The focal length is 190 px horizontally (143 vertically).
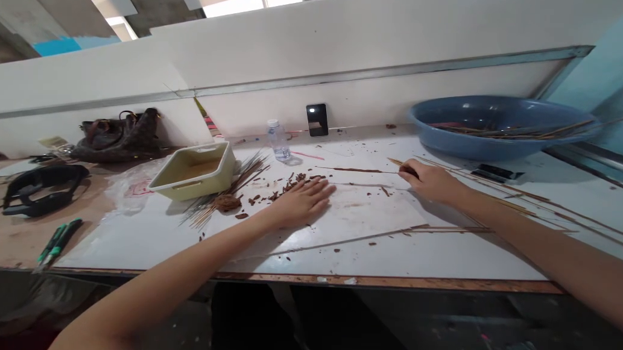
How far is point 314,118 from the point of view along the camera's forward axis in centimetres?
72.7

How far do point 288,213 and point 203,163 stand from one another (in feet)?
1.509

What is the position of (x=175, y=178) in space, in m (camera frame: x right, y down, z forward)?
(-0.477, 0.017, 0.624)

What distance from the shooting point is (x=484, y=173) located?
504mm

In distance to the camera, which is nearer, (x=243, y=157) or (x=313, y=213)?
(x=313, y=213)

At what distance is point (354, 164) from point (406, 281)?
376mm

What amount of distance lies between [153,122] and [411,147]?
3.333ft

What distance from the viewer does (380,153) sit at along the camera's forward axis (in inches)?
24.96

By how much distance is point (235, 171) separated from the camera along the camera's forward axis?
0.617 metres

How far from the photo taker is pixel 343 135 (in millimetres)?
766

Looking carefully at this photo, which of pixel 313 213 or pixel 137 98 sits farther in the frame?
pixel 137 98

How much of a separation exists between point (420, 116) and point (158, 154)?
1141 millimetres

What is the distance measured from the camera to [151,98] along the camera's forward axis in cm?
64.9

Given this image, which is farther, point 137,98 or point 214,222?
point 137,98

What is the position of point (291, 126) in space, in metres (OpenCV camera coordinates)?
(-0.096, -0.308, 0.861)

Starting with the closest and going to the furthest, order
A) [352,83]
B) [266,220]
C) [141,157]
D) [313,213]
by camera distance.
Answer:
[266,220] → [313,213] → [352,83] → [141,157]

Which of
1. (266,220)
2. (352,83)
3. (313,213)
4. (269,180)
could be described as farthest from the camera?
(352,83)

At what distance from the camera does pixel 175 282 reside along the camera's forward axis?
26.4 cm

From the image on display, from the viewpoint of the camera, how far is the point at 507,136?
1.837ft

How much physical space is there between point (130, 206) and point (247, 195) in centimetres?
37.2

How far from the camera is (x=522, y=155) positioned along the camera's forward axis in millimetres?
539

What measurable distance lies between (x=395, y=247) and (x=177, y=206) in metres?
0.552

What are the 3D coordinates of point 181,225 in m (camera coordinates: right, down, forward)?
(-0.320, 0.163, 0.454)
